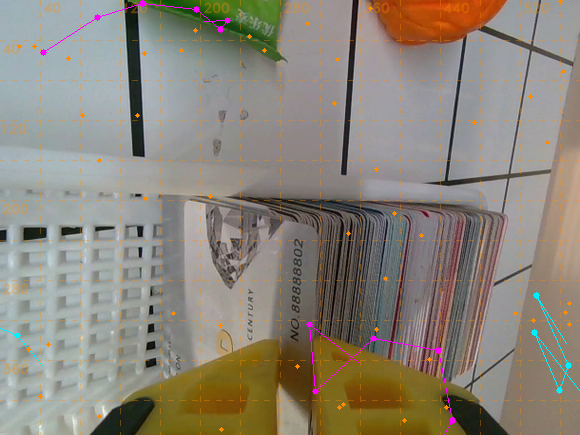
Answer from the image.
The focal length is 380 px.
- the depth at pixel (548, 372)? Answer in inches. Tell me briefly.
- The range from the camera to pixel (548, 372) is 16.8 inches.
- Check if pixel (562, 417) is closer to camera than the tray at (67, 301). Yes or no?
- No
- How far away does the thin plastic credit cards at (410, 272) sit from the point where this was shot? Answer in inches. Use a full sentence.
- In camera coordinates, the thin plastic credit cards at (410, 272) have a depth of 5.3 inches.
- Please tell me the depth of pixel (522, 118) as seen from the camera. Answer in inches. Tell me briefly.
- The camera sees pixel (522, 118) at a depth of 12.1 inches.
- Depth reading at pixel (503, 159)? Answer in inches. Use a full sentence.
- By my estimate, pixel (503, 159) is 11.8 inches from the camera.
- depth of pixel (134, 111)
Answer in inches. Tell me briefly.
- The distance between the lens and pixel (134, 111) is 4.8 inches.
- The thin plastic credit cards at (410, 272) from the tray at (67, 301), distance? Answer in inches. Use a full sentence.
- Measured in 3D, the distance from the thin plastic credit cards at (410, 272) to the tray at (67, 301) is 4.6 inches.
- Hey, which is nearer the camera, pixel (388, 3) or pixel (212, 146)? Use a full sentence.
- Comparing pixel (388, 3) with pixel (212, 146), the nearer to the camera is pixel (212, 146).
